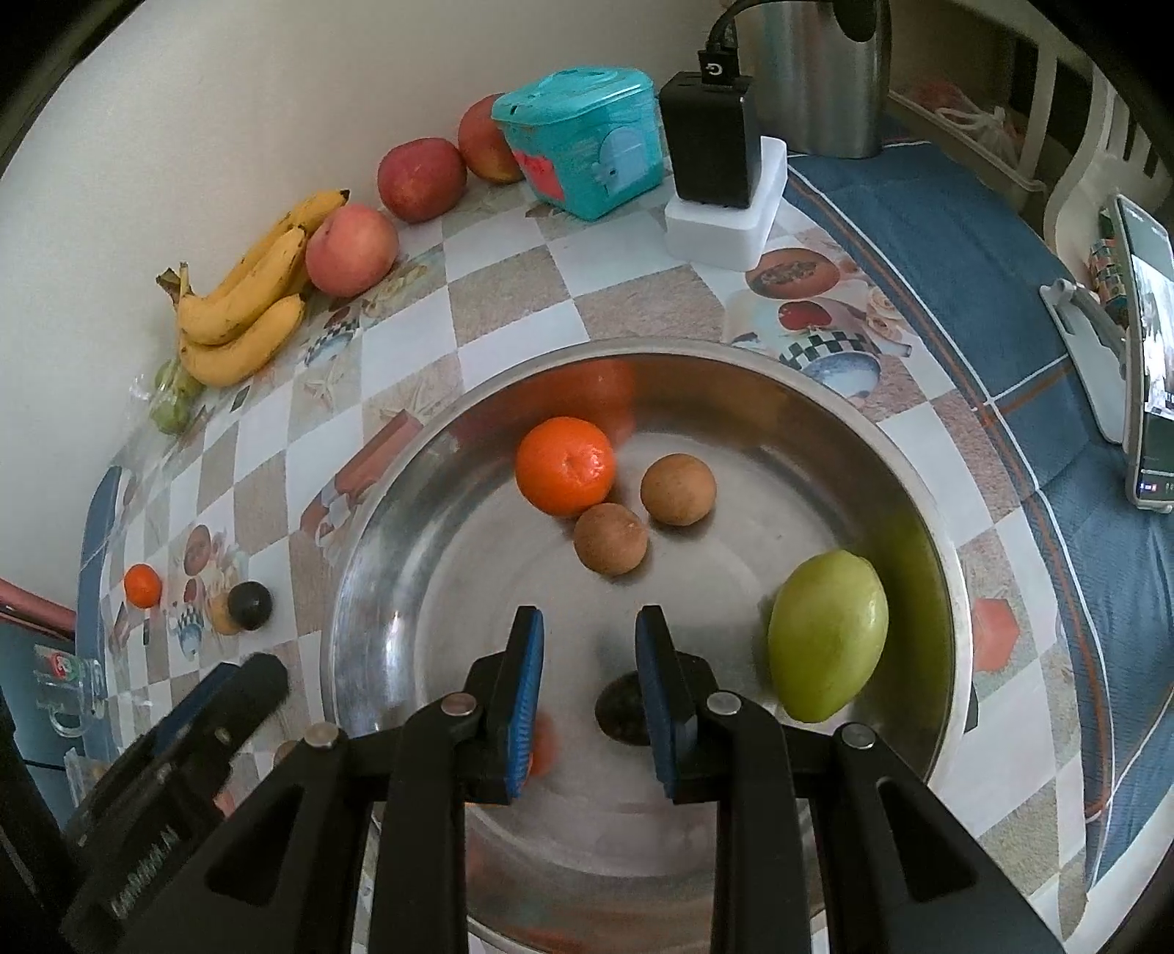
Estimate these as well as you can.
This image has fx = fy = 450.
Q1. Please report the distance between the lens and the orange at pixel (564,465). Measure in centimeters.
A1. 16.1 centimeters or so.

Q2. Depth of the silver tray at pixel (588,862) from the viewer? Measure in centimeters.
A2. It's roughly 13.4 centimeters from the lens.

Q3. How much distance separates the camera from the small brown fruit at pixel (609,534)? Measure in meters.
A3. The depth is 0.158 meters.

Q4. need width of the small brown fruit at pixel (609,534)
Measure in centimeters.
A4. Something like 2.7 centimeters.

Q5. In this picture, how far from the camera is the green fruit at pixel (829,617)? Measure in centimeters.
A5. 11.3 centimeters from the camera.

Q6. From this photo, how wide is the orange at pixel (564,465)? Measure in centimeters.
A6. Around 3.8 centimeters across.

